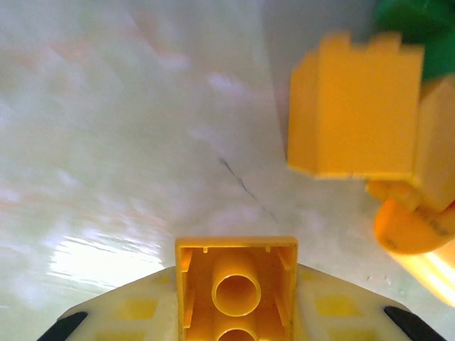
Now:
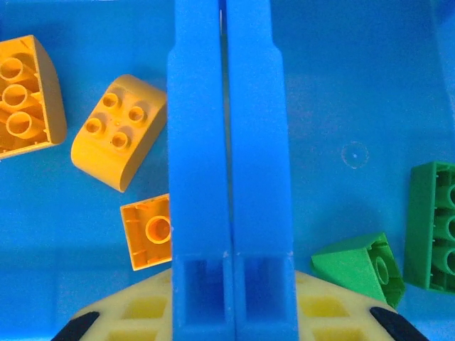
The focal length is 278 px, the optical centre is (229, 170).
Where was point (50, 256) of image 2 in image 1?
out of view
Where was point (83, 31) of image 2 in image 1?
out of view
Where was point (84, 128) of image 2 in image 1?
out of view
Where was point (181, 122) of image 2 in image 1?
moved
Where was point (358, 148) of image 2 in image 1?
out of view
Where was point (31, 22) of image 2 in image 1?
out of view
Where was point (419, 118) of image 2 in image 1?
out of view
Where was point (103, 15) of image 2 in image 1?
out of view
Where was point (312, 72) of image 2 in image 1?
out of view
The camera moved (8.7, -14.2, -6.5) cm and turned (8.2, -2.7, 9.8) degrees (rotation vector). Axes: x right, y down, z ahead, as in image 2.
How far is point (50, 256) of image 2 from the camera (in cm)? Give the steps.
In image 1: out of view, so can't triangulate
Depth ≈ 13.7 cm
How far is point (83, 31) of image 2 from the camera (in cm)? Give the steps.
In image 1: out of view, so can't triangulate
Depth ≈ 15.8 cm
